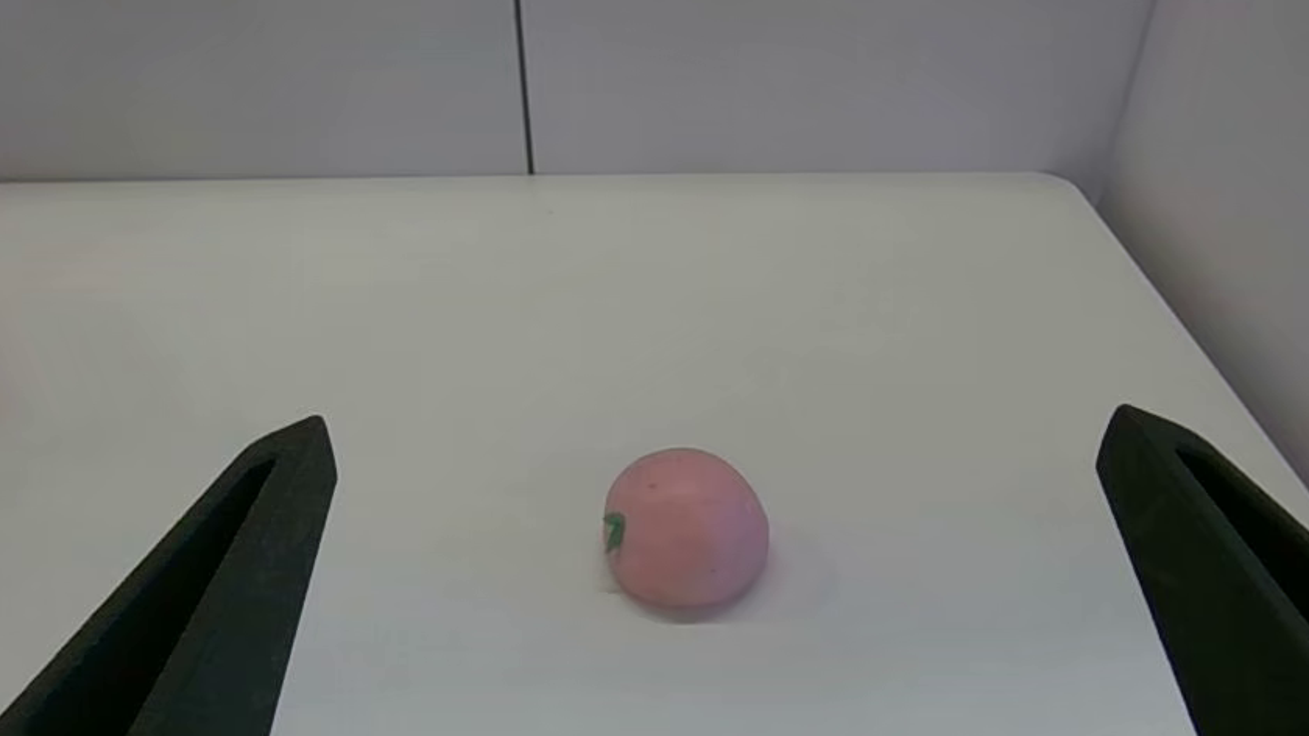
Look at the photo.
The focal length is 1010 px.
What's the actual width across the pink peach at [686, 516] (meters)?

0.057 meters.

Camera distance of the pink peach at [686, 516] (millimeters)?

343 millimeters.

